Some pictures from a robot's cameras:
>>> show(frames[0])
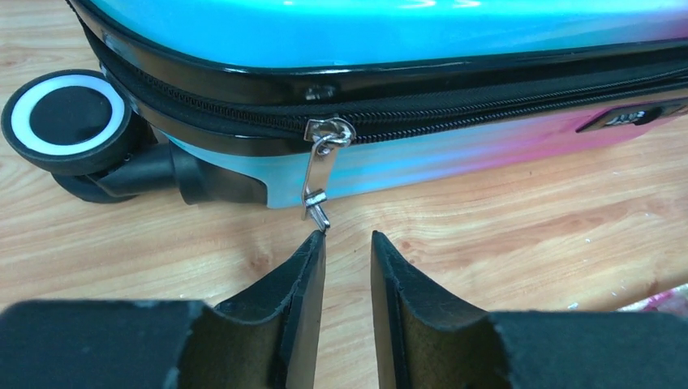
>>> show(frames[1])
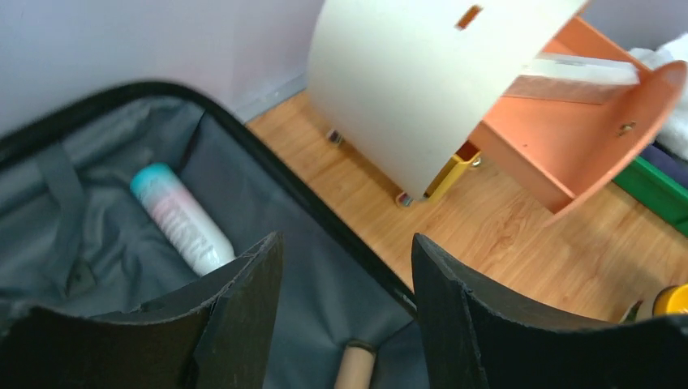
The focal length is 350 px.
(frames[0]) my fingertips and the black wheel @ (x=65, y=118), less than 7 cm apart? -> no
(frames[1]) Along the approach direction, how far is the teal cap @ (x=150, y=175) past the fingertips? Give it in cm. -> ~16.3 cm
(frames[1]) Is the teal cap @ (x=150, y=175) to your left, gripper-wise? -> yes
